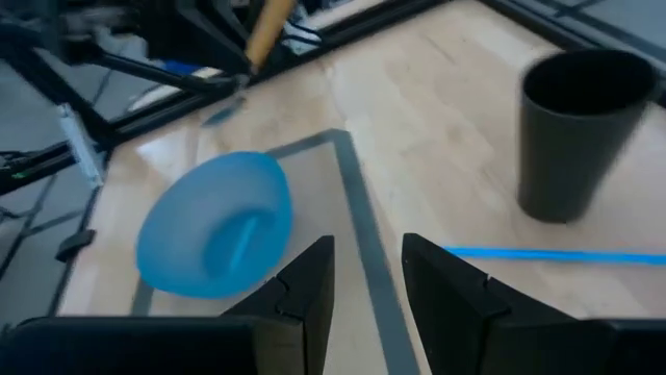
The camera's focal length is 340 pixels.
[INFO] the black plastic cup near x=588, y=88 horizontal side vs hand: right
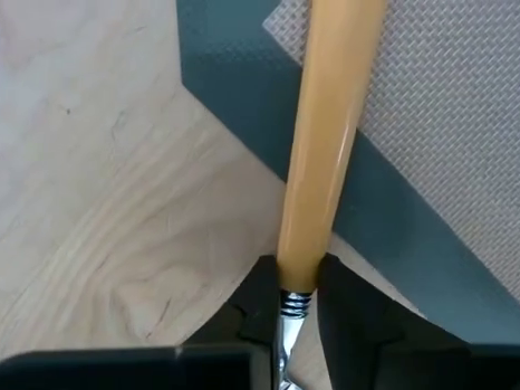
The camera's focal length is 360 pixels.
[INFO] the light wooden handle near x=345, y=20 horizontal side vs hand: right
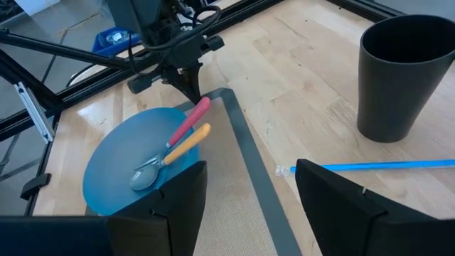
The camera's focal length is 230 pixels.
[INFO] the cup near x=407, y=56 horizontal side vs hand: right
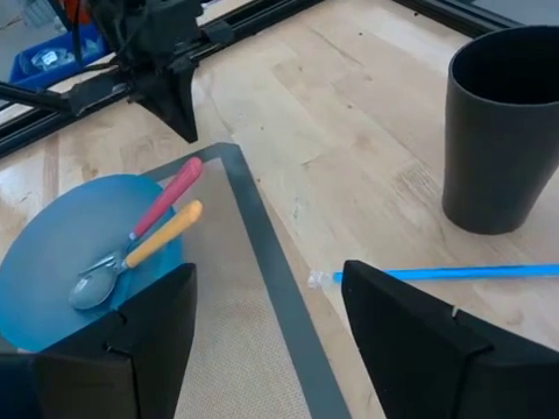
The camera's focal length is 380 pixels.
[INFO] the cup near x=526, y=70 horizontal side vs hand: right
